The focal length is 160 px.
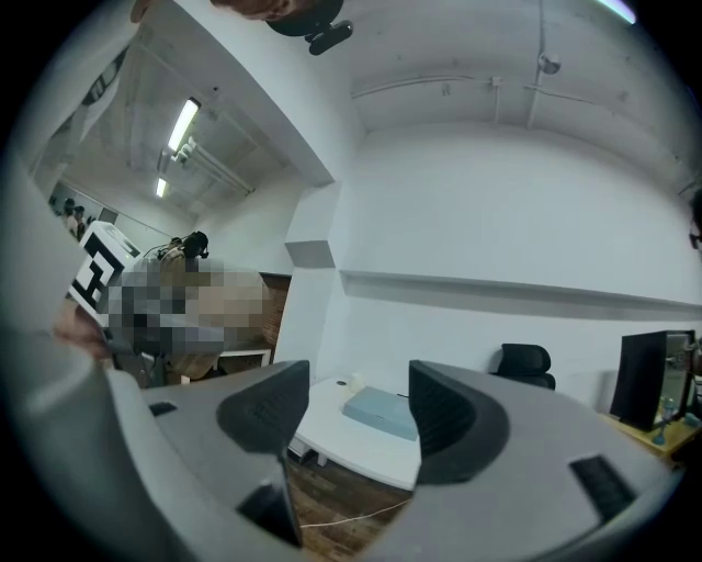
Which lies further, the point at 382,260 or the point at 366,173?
the point at 366,173

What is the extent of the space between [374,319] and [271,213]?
1829 millimetres

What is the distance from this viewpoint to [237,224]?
2.315m

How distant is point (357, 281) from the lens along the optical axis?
1266mm

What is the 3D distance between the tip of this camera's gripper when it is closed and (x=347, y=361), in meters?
1.145

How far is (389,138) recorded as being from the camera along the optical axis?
1.422 meters

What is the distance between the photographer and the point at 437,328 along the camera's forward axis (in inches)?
37.51

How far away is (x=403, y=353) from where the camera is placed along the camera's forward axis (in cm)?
98.5

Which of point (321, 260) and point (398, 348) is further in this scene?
point (321, 260)

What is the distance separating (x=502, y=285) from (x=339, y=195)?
1241 mm

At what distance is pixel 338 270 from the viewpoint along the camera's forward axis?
46.03 inches

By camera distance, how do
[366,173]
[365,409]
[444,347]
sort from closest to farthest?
[365,409] → [444,347] → [366,173]

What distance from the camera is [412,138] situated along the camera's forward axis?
4.281 ft

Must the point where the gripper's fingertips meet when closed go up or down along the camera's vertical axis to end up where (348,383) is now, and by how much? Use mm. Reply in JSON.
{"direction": "down", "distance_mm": 588}

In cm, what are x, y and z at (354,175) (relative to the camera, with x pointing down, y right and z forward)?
(-96.7, 0.2, 142.0)

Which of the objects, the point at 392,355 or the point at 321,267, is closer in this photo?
the point at 392,355

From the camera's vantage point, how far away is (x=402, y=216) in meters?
1.092

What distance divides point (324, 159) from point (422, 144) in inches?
37.68

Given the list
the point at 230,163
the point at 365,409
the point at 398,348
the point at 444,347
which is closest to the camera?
the point at 365,409

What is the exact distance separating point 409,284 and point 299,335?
0.848 metres

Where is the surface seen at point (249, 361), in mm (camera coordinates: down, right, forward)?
(922, -1147, 1514)

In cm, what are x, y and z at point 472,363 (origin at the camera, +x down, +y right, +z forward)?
(52.2, 70.8, 80.7)

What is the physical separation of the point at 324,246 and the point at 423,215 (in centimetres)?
70.5

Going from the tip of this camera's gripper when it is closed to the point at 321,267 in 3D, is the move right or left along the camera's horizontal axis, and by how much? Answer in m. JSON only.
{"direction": "left", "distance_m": 0.234}

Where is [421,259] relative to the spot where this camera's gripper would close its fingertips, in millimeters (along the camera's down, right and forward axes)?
(-160, 412, 849)

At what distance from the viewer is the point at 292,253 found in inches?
49.25

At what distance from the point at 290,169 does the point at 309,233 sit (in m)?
1.774
